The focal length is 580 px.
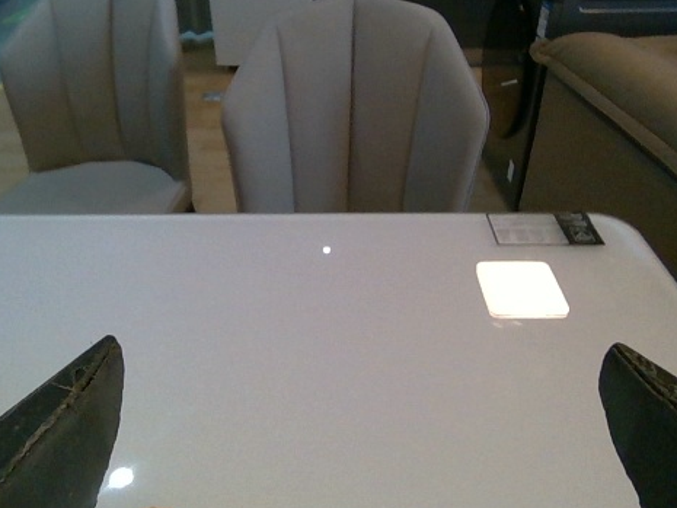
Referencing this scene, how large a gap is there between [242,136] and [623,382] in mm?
939

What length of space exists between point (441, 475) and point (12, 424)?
0.455 meters

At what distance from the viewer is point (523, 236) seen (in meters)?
0.780

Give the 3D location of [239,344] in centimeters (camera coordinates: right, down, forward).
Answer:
(-10.4, 9.4, 60.7)

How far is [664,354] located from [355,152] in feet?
2.024

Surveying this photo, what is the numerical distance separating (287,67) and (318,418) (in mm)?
670

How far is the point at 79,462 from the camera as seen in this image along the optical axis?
0.083m

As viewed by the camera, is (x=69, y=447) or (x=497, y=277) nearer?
(x=69, y=447)

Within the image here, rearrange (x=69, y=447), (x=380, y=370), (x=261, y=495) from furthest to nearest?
1. (x=380, y=370)
2. (x=261, y=495)
3. (x=69, y=447)

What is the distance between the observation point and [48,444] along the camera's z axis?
7.5 centimetres

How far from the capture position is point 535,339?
622 mm

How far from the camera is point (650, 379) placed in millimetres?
91

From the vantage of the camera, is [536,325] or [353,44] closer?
[536,325]

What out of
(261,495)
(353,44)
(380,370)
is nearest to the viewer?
(261,495)

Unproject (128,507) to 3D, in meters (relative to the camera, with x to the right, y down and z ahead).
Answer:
(-0.160, 0.193, 0.440)

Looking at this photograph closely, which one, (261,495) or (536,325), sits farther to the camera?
(536,325)

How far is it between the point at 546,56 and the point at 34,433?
1.859m

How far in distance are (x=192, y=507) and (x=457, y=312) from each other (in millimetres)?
347

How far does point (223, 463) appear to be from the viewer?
484 mm

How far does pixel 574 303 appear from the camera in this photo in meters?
0.670

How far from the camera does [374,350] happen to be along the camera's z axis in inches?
23.79

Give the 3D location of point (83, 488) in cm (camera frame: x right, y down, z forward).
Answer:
(-3.8, 3.5, 8.5)

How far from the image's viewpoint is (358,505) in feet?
1.500
